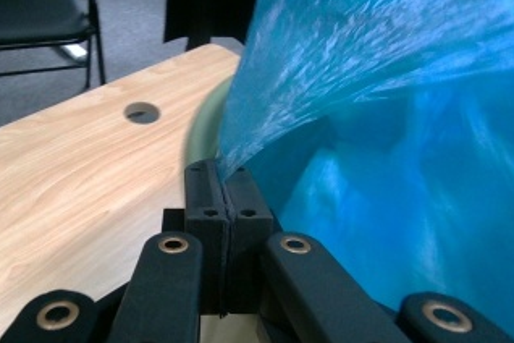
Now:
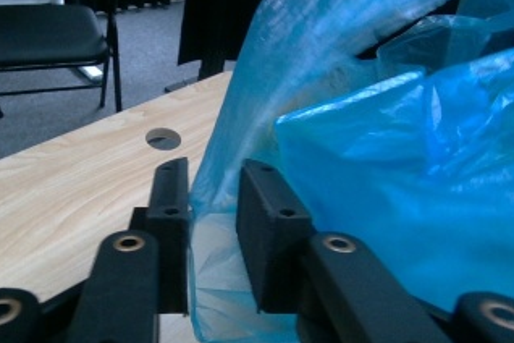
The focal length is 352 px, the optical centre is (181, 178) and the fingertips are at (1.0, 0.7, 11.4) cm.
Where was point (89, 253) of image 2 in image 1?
[67, 226]
